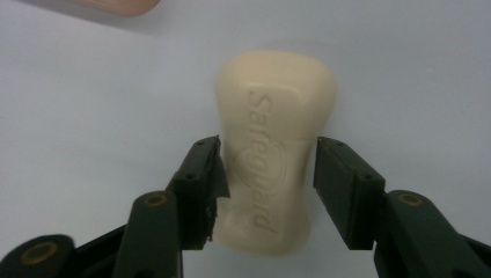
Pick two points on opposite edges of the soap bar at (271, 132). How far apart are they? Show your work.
Physical size ≈ 8.7 cm
Endpoints: (258, 254), (280, 53)
Size in the image = √((280 - 258)² + (254 - 53)²) = 202 px
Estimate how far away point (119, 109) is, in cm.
14.6
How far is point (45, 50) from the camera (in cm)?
14.3
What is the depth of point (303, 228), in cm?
10.9
